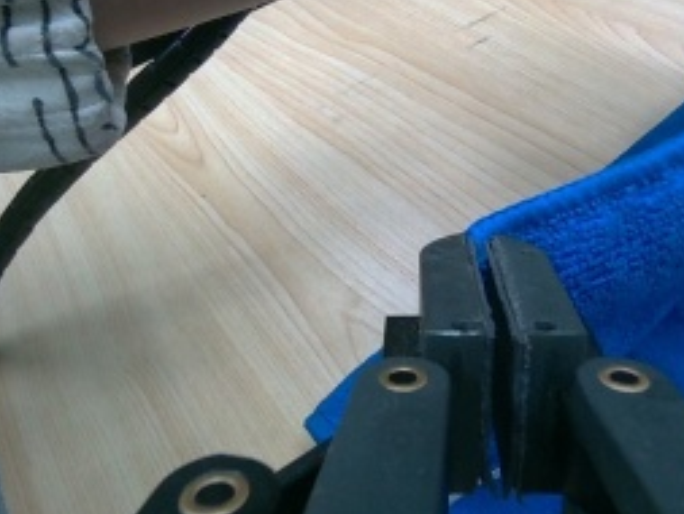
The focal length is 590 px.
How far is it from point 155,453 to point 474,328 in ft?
0.56

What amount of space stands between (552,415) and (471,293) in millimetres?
21

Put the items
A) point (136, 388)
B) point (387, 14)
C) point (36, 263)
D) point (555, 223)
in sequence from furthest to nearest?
point (387, 14)
point (36, 263)
point (136, 388)
point (555, 223)

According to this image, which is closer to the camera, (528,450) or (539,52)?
(528,450)

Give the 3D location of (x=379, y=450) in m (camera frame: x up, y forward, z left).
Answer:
(-0.019, 0.058, -0.004)

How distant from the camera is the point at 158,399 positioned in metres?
0.23

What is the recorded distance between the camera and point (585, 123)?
269mm

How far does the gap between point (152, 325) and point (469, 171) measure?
15.2 cm

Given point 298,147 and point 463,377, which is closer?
point 463,377

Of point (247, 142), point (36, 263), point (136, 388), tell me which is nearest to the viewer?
point (136, 388)

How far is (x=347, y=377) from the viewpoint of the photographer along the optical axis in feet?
0.69

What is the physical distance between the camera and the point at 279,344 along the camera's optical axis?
231 millimetres

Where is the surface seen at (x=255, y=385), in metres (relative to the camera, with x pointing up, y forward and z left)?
(-0.047, 0.221, 0.030)

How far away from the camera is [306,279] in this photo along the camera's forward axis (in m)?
0.25

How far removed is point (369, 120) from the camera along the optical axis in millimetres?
313

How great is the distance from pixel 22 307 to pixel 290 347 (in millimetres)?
134

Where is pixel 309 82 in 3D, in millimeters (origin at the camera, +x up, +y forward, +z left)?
(104, 354, 18)

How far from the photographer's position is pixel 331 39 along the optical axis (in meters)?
0.38

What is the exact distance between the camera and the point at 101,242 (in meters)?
0.30

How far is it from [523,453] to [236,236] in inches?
8.61

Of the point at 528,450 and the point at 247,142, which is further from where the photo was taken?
the point at 247,142

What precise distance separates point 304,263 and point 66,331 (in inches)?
4.07

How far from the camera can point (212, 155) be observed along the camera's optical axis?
0.33 m
